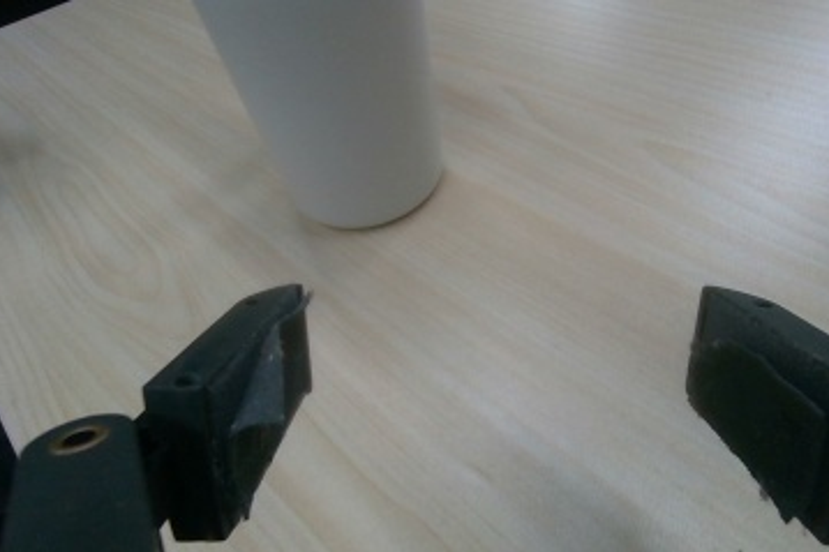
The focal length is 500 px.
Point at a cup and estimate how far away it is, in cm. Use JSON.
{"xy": [324, 58], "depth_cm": 16.2}
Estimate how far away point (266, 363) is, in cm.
8.0
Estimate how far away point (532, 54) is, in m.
0.294
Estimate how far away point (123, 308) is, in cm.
20.3
